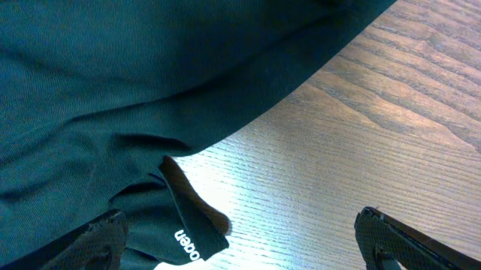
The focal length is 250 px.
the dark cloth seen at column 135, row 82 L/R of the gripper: left
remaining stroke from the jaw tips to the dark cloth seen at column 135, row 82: 89 mm
